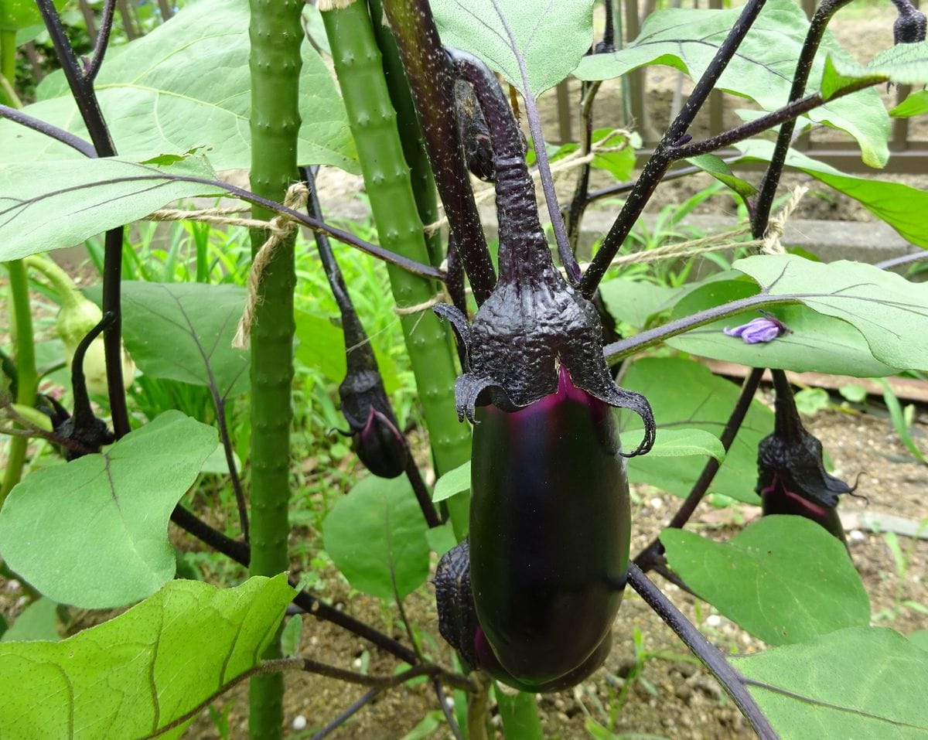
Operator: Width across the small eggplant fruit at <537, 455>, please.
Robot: Looks like 58 millimeters.
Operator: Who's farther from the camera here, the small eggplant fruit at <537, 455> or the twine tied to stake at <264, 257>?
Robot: That would be the twine tied to stake.
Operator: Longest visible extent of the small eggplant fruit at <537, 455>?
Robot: 208 millimeters or so.
